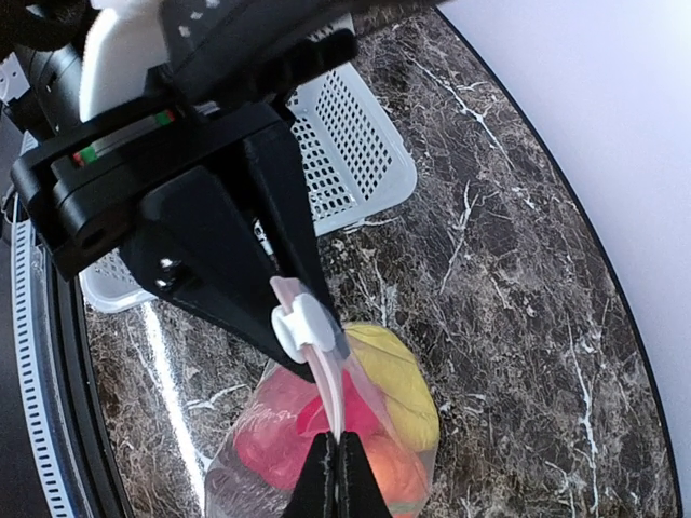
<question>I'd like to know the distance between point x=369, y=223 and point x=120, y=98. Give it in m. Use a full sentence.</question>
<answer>A straight line from point x=369, y=223 to point x=120, y=98 would be 0.37 m long.</answer>
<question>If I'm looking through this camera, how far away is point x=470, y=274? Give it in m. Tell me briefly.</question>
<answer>The picture puts point x=470, y=274 at a depth of 0.43 m.</answer>
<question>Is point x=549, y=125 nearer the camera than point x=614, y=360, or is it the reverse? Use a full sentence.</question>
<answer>For point x=549, y=125 versus point x=614, y=360, closer to the camera is point x=614, y=360.</answer>
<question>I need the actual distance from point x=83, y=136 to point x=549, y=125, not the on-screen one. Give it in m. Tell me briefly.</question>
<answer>The distance separating point x=83, y=136 and point x=549, y=125 is roughly 0.64 m.</answer>
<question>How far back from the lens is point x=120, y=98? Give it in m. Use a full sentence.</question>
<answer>In this image, the depth of point x=120, y=98 is roughly 0.09 m.</answer>
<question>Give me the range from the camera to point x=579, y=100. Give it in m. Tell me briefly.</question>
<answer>From the lens, point x=579, y=100 is about 0.44 m away.</answer>
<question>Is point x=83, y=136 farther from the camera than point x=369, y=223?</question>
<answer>No</answer>
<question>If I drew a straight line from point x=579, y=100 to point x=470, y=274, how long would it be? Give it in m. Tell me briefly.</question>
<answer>The 3D distance between point x=579, y=100 and point x=470, y=274 comes to 0.33 m.</answer>
